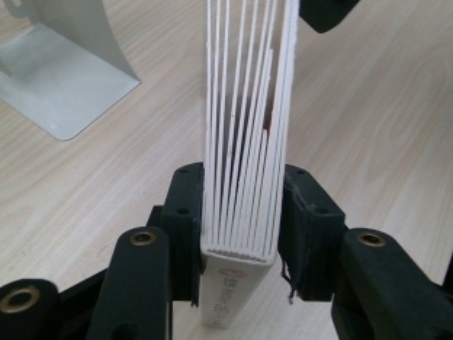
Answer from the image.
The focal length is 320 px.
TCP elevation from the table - 96 mm.
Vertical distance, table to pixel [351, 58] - 0 mm.
